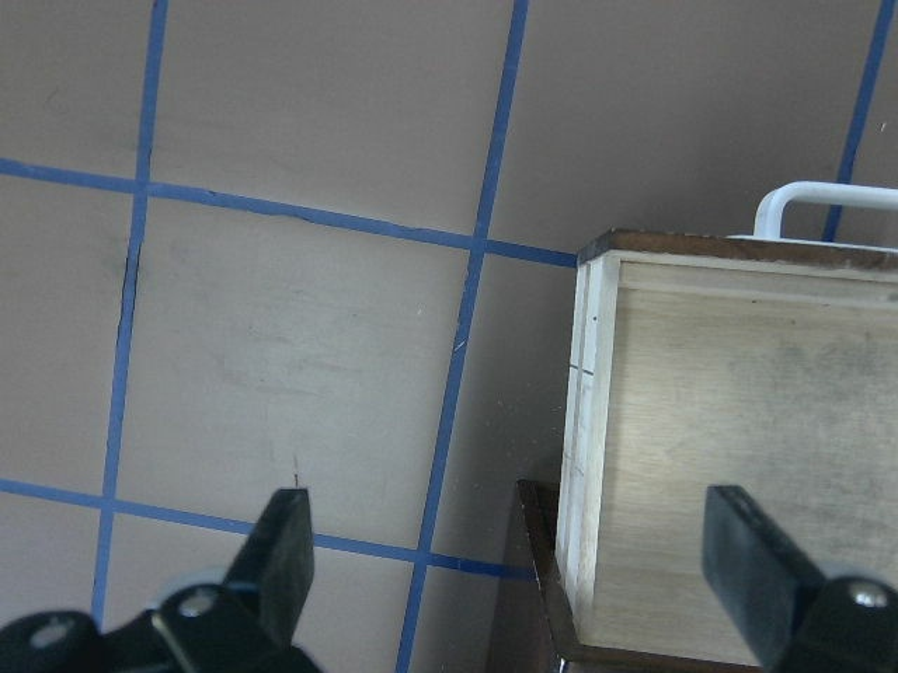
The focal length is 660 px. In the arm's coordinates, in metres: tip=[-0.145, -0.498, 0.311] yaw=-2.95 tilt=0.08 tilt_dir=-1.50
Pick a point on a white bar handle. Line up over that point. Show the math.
White bar handle: pixel (808, 192)
Where the gripper would land: (482, 332)
Error right in the picture ≈ 0.178 m
Error up in the picture ≈ 0.087 m
Picture right, in the arm's axes = (cos(yaw), sin(yaw)) = (cos(-2.95), sin(-2.95)) = (-0.982, -0.190)
Picture up, in the arm's axes = (-sin(yaw), cos(yaw)) = (0.190, -0.982)
Move = error right × picture right + error up × picture up = 0.178 × (-0.982, -0.190) + 0.087 × (0.190, -0.982) = (-0.158, -0.119) m
New position = tip + move = (-0.145, -0.498) + (-0.158, -0.119) = (-0.303, -0.617) m
Length of the move = √((-0.158)² + (-0.119)²) = 0.198 m
Lined up to begin with (within 0.02 m)? 0.198 ≥ 0.02, so no
